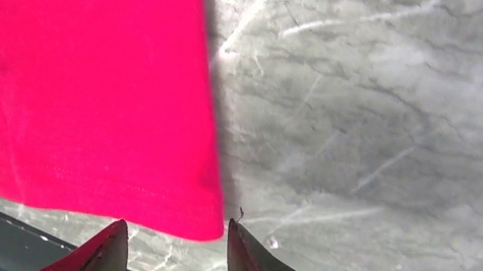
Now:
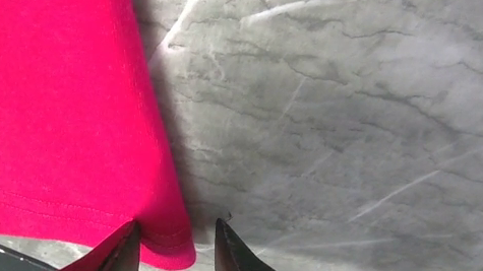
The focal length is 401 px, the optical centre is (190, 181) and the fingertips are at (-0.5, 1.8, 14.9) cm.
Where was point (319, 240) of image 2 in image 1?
[327, 211]
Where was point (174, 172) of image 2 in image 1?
[215, 152]
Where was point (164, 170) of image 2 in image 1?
[207, 151]
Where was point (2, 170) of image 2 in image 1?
[73, 151]
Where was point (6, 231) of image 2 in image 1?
[66, 208]
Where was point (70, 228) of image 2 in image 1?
[119, 205]
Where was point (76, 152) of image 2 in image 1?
[138, 136]
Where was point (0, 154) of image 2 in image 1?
[74, 137]
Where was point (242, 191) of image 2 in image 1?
[268, 169]
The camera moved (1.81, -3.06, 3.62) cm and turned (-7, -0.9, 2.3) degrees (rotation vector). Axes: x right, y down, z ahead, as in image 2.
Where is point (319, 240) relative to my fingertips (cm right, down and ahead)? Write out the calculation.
Same point in image 1: (327, 211)
Lens distortion: small
With the camera's turn undone = (327, 211) rotated by (7, 0.9, -2.3) degrees = (334, 156)
Parallax in y = 156 - 240 = -84 px
Pixels from centre = 156 - 181 = -25 px
Depth = (focal length * move down - pixels from centre * move ahead) / parallax = (401 * (-3.06) - (-25) * 3.62) / (-84) = (-1227.06 - (-90.5)) / (-84) = -1136.56 / (-84) = 13.5 cm
Right of the camera = (x - centre x) * depth / focal length = (319 - 190) * 13.5 / 401 = 4.3 cm
Down from the camera = (y - centre y) * depth / focal length = (240 - 181) * 13.5 / 401 = 2.0 cm
Offset = (right, down, depth) - fingertips = (4.3, 2.0, 13.5) - (-0.5, 1.8, 14.9) = (4.8, 0.2, -1.4) cm
Is that point where the fingertips would close? maybe
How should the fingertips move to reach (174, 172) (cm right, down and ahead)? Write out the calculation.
Same point in image 1: (215, 152)
Lens distortion: small
With the camera's turn undone = (215, 152) rotated by (7, 0.9, -2.3) degrees = (220, 101)
Parallax in y = 101 - 172 = -71 px
Pixels from centre = 101 - 181 = -80 px
Depth = (focal length * move down - pixels from centre * move ahead) / parallax = (401 * (-3.06) - (-80) * 3.62) / (-71) = (-1227.06 - (-289.6)) / (-71) = -937.46 / (-71) = 13.2 cm
Right of the camera = (x - centre x) * depth / focal length = (174 - 190) * 13.2 / 401 = -0.5 cm
Down from the camera = (y - centre y) * depth / focal length = (172 - 181) * 13.2 / 401 = -0.3 cm
Offset = (right, down, depth) - fingertips = (-0.5, -0.3, 13.2) - (-0.5, 1.8, 14.9) = (0.0, -2.1, -1.7) cm
Is that point where the fingertips would close? no
